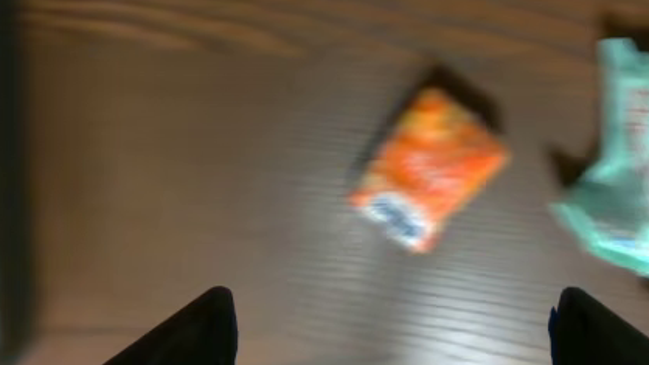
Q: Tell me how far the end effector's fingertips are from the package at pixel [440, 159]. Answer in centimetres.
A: 15.8
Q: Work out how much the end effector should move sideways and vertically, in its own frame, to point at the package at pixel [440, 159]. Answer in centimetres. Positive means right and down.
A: [2.5, 4.6]
